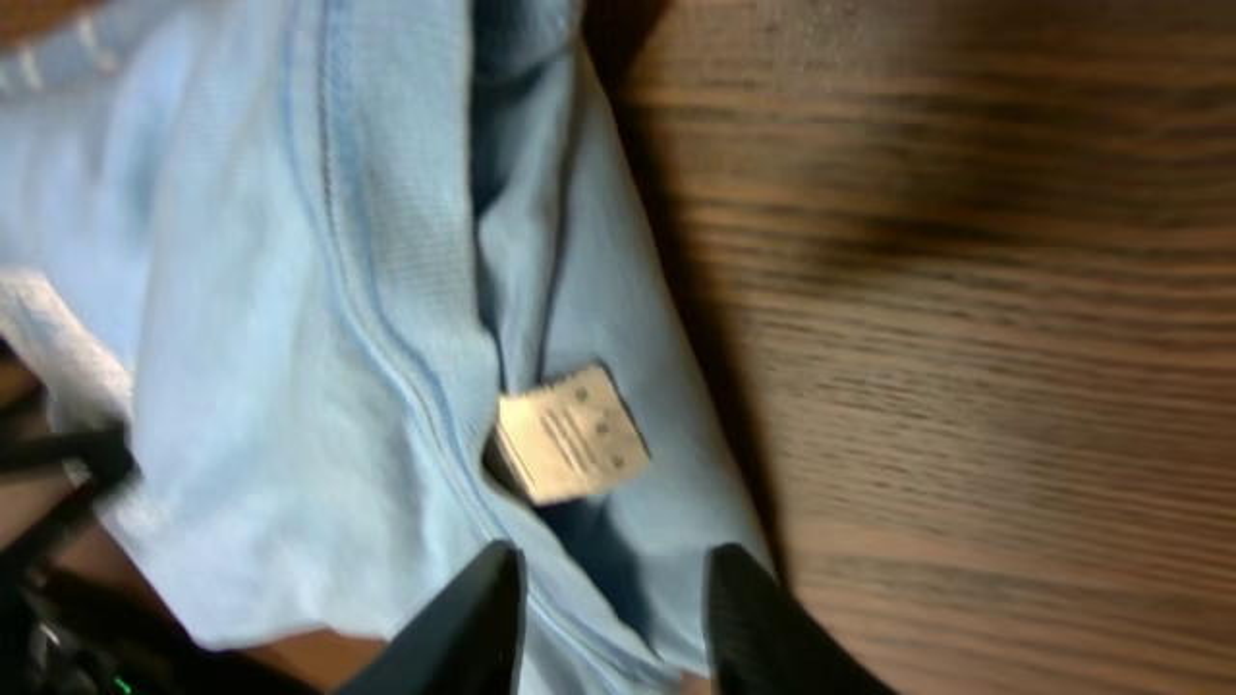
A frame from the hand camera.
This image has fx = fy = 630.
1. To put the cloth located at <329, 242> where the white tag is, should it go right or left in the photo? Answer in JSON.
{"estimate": "right"}
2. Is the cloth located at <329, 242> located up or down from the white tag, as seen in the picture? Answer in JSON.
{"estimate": "up"}
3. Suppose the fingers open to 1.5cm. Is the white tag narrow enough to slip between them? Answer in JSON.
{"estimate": false}
